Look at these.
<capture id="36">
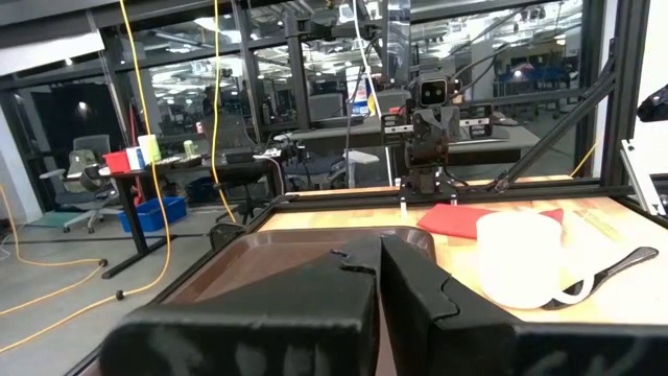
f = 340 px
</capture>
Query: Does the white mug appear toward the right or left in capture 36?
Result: Right.
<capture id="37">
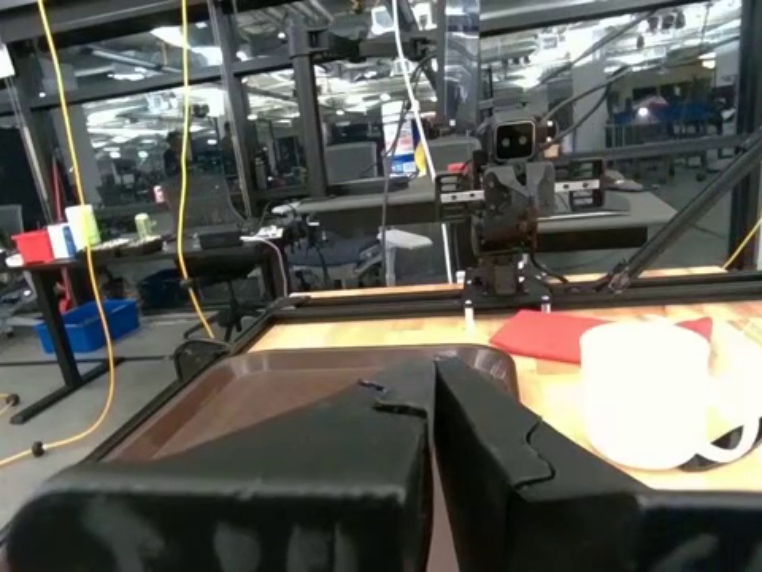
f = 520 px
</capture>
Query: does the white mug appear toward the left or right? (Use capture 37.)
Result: Right.
